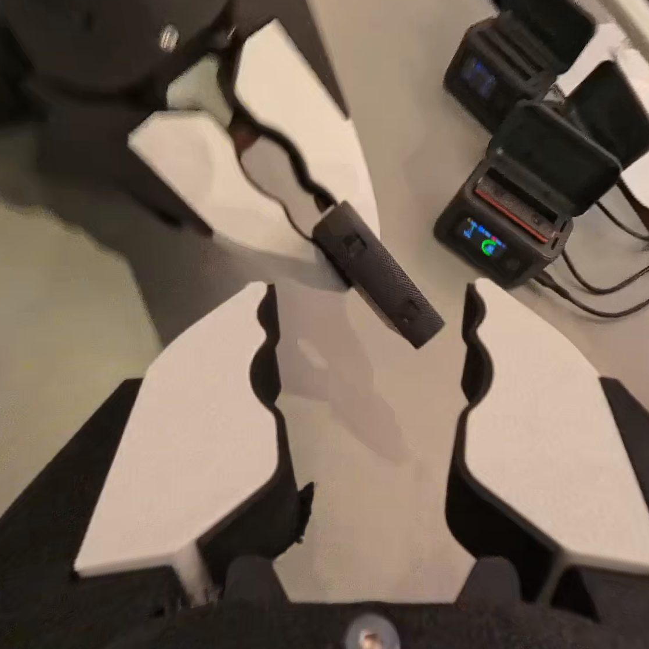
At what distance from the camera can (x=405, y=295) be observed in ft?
0.515

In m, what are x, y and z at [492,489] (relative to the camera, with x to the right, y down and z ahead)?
(0.026, 0.024, 0.068)

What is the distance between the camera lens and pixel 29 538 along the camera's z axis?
0.226 feet

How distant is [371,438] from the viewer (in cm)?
26.5

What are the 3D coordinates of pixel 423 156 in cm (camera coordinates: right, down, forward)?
(8.0, -13.1, 35.4)

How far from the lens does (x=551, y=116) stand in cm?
26.5

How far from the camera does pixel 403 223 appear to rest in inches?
12.83

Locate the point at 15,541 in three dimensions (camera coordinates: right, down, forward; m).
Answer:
(-0.041, 0.029, 0.069)

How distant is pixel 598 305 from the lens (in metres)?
0.334

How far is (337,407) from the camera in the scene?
10.57 inches

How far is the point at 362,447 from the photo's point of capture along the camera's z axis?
0.263 meters

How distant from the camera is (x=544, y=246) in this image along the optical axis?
279 millimetres
